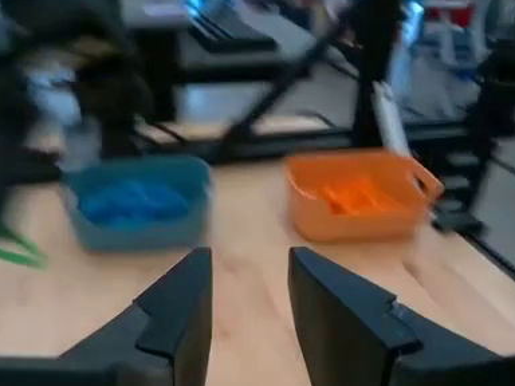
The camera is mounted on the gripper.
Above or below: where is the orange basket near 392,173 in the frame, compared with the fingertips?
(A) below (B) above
B
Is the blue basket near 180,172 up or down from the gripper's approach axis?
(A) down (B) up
A
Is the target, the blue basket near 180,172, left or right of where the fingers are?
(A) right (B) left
B
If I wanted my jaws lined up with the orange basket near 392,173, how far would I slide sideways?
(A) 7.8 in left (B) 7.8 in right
B
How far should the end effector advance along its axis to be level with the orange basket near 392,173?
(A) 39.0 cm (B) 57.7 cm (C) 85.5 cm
A
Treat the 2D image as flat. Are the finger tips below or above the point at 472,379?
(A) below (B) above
B
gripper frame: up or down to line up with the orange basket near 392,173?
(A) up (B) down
B
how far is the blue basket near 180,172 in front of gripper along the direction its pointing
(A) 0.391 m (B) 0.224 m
A
